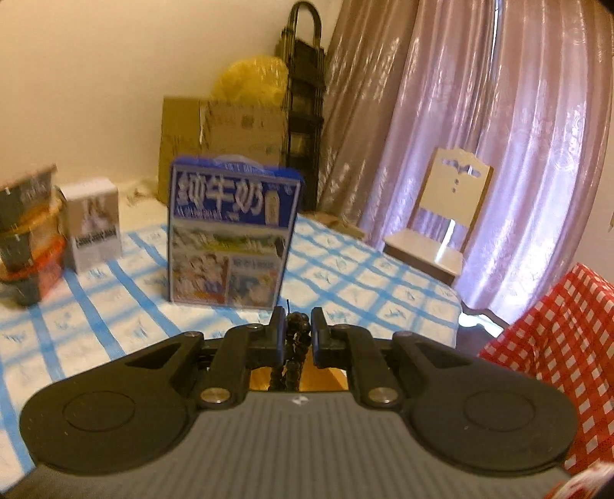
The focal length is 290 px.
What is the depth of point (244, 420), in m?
0.051
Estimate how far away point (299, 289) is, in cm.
68.0
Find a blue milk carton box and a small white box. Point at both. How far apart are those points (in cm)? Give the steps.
Blue milk carton box: pixel (231, 213), depth ≈ 48.0 cm
Small white box: pixel (90, 213), depth ≈ 50.4 cm
Offset across the image ≈ 34.1 cm
Depth offset = 50.4 − 48.0 = 2.4 cm
Straight-line distance = √(offset across the image² + depth offset²) = √(34.1² + 2.4²) = 34.2 cm
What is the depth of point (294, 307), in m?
0.612
